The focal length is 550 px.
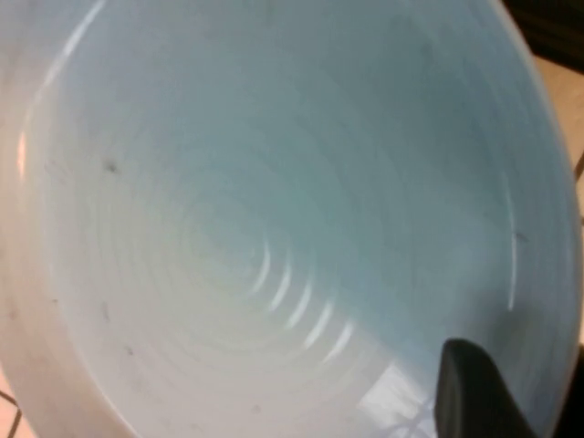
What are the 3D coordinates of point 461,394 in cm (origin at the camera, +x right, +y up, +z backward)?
(2.9, -2.8, -9.2)

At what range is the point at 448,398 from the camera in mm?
103

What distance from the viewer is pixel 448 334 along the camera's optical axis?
0.522 feet

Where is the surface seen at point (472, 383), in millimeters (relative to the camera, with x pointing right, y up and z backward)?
(32, -27, -94)

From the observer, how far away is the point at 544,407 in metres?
0.112

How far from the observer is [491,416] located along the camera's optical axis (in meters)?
0.085

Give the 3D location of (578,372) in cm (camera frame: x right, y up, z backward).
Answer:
(5.3, -2.7, -10.0)

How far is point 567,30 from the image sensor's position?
0.592 feet

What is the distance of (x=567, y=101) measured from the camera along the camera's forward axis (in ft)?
0.636

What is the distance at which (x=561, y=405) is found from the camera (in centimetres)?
10.5

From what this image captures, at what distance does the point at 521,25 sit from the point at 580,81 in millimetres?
29

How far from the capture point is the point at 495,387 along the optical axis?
0.092 meters

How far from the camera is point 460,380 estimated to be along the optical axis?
0.096 m
